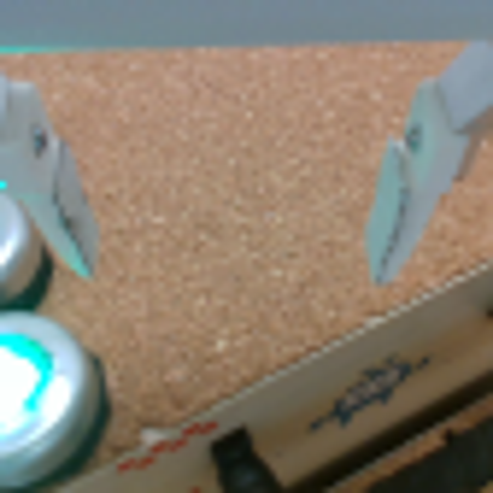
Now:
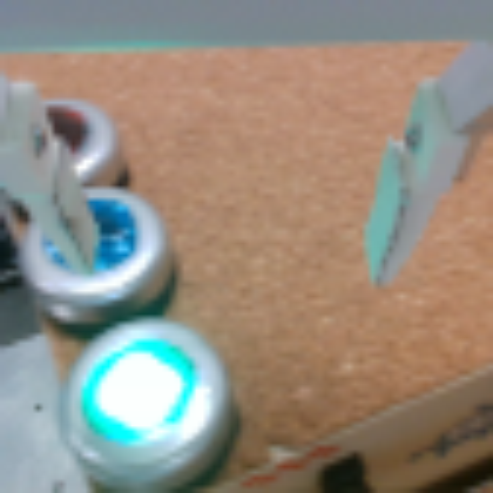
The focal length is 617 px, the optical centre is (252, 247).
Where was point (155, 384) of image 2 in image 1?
[9, 378]
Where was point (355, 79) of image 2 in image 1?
[236, 60]
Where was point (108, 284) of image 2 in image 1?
out of view
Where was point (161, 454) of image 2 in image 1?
[15, 447]
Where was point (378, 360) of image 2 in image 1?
[250, 336]
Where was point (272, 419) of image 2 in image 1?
[145, 402]
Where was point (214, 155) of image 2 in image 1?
[93, 144]
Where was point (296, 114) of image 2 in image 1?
[177, 98]
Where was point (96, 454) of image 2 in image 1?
out of view
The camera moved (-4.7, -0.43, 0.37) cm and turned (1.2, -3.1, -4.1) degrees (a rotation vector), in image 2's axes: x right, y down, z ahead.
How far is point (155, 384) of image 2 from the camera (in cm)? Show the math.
Match in image 1: (9, 378)
Lens distortion: small
With the camera's turn undone = (9, 378) rotated by (-1.2, 3.1, 4.1) degrees = (37, 373)
Shift in x = 37 - 155 = -118 px
Pixels from centre = 37 - 252 = -215 px
Depth = (focal length · move right - pixels from centre · move ahead) / shift = (617 · (-4.7) - (-215) · 0.37) / (-118) = (-2899.9 - (-79.55)) / (-118) = -2820.35 / (-118) = 23.9 cm
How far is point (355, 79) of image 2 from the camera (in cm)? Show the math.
Match in image 1: (236, 60)
Lens distortion: small
With the camera's turn undone = (236, 60) rotated by (-1.2, 3.1, 4.1) degrees = (282, 74)
Shift in x = 282 - 355 = -73 px
Pixels from centre = 282 - 252 = 30 px
Depth = (focal length · move right - pixels from centre · move ahead) / shift = (617 · (-4.7) - 30 · 0.37) / (-73) = (-2899.9 - 11.1) / (-73) = -2911 / (-73) = 39.9 cm
